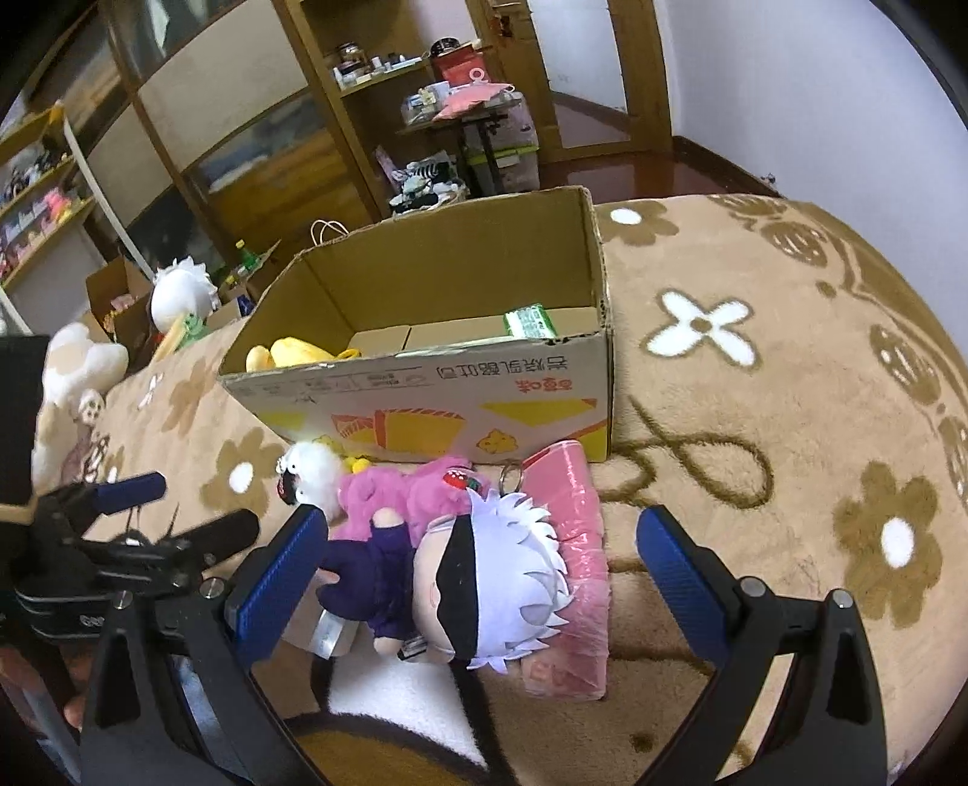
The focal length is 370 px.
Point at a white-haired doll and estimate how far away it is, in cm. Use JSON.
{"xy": [485, 587], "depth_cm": 13.2}
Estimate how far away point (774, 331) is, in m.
0.220
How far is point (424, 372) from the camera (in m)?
0.166
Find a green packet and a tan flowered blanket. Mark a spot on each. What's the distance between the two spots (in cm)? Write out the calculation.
Green packet: at (522, 323), depth: about 22.2 cm
Tan flowered blanket: at (791, 394), depth: about 19.0 cm
Offset across the image: about 19.1 cm
Depth offset = 22.2 - 19.0 = 3.2 cm
Straight-line distance = sqrt(offset across the image^2 + depth offset^2) = sqrt(19.1^2 + 3.2^2) = 19.4 cm
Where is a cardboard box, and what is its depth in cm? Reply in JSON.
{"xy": [421, 290], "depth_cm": 30.5}
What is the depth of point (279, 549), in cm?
7.8
